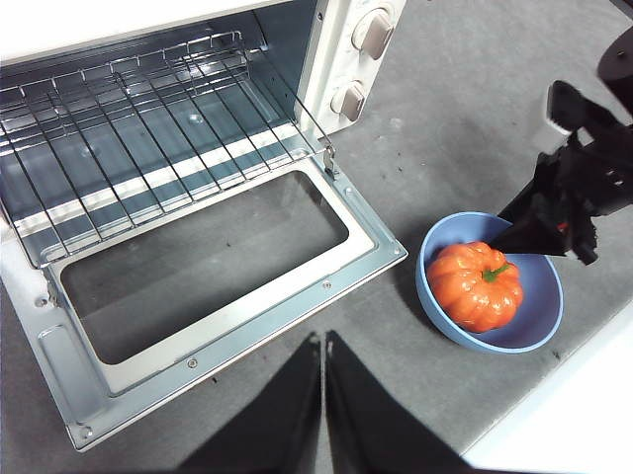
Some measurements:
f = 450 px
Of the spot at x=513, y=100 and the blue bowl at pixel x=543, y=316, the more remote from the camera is the spot at x=513, y=100.
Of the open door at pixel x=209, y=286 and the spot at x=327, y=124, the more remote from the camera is the spot at x=327, y=124.
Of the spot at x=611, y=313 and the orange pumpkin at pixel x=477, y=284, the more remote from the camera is the spot at x=611, y=313.
